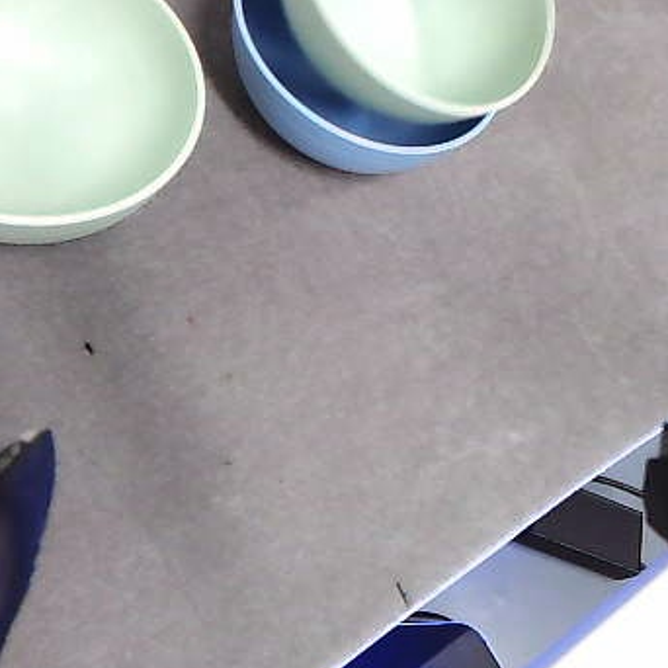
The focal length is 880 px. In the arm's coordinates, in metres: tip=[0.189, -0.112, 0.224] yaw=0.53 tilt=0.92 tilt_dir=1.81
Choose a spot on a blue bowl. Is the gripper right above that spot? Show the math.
Blue bowl: pixel (352, 139)
Where the gripper would land: (143, 643)
Gap right in the image ≈ 0.060 m
Gap up in the image ≈ 0.197 m
Image right, in the arm's axes = (cos(yaw), sin(yaw)) = (cos(0.53), sin(0.53)) = (0.863, 0.506)
Image up, in the arm's axes = (-sin(yaw), cos(yaw)) = (-0.506, 0.863)
Move = gap right × image right + gap up × image up = 0.060 × (0.863, 0.506) + 0.197 × (-0.506, 0.863) = (-0.048, 0.200) m
New position = tip + move = (0.189, -0.112) + (-0.048, 0.200) = (0.141, 0.088) m
Distance to move = √((-0.048)² + 0.200²) = 0.206 m
Lined up (within 0.02 m)? 0.206 ≥ 0.02, so no
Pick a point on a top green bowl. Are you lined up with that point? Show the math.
Top green bowl: pixel (417, 4)
Where the gripper would land: (143, 643)
Gap right in the image ≈ 0.103 m
Gap up in the image ≈ 0.310 m
Image right, in the arm's axes = (cos(yaw), sin(yaw)) = (cos(0.53), sin(0.53)) = (0.863, 0.506)
Image up, in the arm's axes = (-sin(yaw), cos(yaw)) = (-0.506, 0.863)
Move = gap right × image right + gap up × image up = 0.103 × (0.863, 0.506) + 0.310 × (-0.506, 0.863) = (-0.068, 0.320) m
New position = tip + move = (0.189, -0.112) + (-0.068, 0.320) = (0.121, 0.208) m
Distance to move = √((-0.068)² + 0.320²) = 0.327 m
Lined up (within 0.02 m)? 0.327 ≥ 0.02, so no
